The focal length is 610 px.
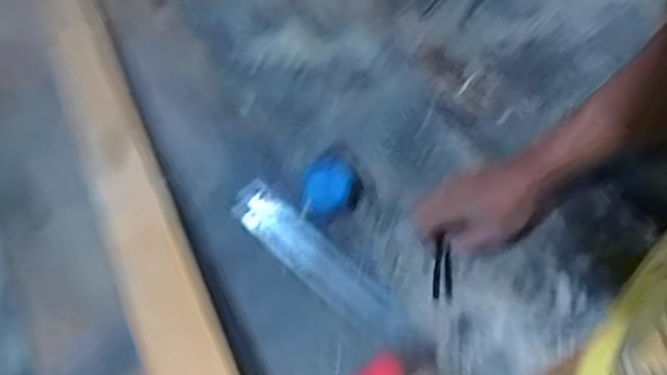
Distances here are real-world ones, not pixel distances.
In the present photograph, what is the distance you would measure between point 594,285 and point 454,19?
18.00 inches

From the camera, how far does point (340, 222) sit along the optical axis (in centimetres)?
71.9

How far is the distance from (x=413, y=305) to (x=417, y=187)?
0.531 ft

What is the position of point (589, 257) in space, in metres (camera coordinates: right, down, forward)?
(0.285, 0.077, 0.679)

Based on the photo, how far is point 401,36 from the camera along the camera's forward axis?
35.88 inches

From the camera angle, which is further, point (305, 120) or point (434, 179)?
point (305, 120)

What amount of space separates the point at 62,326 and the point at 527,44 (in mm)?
704

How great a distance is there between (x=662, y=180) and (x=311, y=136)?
433 millimetres

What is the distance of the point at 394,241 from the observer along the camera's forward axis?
0.700m

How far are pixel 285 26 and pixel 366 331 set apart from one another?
51.5cm

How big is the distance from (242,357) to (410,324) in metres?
0.175

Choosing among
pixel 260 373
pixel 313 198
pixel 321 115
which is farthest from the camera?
pixel 321 115

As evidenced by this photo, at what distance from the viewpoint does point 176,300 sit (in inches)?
24.03

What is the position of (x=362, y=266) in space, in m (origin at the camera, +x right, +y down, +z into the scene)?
(0.033, 0.088, 0.683)

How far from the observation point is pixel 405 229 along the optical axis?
70.8cm

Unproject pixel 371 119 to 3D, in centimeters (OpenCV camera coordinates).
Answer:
(5.1, -9.1, 82.0)

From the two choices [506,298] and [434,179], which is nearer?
[506,298]

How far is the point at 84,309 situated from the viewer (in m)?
0.661

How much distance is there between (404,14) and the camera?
0.934 m

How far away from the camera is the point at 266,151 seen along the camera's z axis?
0.788 m

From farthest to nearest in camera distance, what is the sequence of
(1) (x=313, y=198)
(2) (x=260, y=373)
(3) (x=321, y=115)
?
(3) (x=321, y=115), (1) (x=313, y=198), (2) (x=260, y=373)

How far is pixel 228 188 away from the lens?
0.741 m
